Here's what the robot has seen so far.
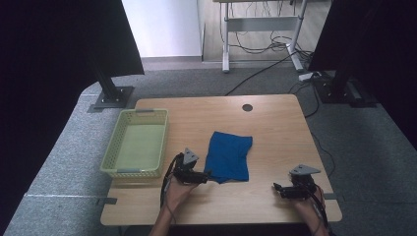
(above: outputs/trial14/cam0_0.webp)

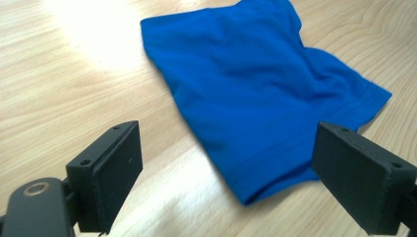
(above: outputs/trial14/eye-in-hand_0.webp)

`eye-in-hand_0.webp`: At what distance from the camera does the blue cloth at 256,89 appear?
18.5 centimetres.
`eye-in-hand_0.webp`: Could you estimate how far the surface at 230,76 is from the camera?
19.6 centimetres.
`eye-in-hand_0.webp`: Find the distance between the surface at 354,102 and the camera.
17.4 centimetres.
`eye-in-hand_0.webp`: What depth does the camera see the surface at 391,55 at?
22.9 centimetres.
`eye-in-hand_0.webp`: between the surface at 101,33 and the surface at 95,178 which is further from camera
The surface at 101,33.
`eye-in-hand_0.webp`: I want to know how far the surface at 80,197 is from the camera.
6.3 centimetres.
